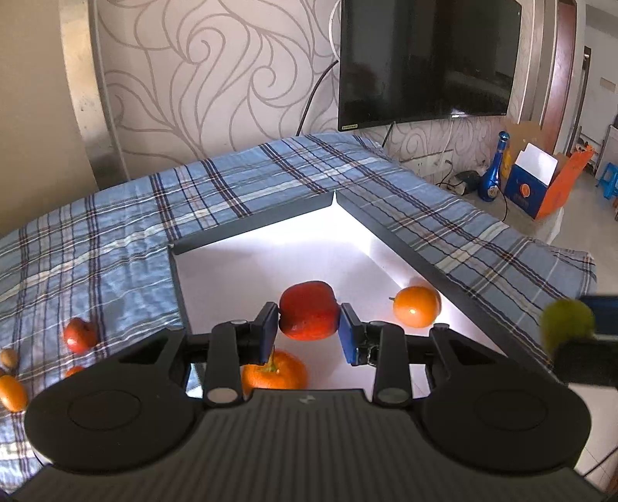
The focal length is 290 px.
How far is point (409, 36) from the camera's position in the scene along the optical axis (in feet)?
1.72

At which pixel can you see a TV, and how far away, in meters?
(425, 58), 0.587 meters

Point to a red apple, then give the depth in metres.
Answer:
(308, 310), 0.137 metres

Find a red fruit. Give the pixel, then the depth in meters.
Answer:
(80, 335), 0.175 meters

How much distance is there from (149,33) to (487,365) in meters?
0.59

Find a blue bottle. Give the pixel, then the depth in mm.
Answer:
(489, 182), 1010 mm

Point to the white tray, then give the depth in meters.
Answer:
(270,255), 0.269 meters

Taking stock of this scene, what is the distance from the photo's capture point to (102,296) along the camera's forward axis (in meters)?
0.23

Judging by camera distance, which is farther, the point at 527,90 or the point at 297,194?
the point at 527,90

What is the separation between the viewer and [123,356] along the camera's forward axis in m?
0.07

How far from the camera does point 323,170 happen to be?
0.41 m

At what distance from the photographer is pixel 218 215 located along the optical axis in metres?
0.34

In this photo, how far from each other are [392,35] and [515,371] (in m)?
0.68

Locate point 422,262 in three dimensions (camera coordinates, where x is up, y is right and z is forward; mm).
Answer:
(-15, 89, 214)

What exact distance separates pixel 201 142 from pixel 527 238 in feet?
1.93

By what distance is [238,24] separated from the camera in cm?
42.3

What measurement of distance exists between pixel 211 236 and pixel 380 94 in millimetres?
543

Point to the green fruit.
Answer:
(567,323)

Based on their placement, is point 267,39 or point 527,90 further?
point 527,90

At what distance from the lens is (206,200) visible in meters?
0.36

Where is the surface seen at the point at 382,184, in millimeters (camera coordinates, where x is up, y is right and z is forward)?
(79, 102, 382)

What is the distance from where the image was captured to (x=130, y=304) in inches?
8.93

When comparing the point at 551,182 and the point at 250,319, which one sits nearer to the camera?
the point at 250,319
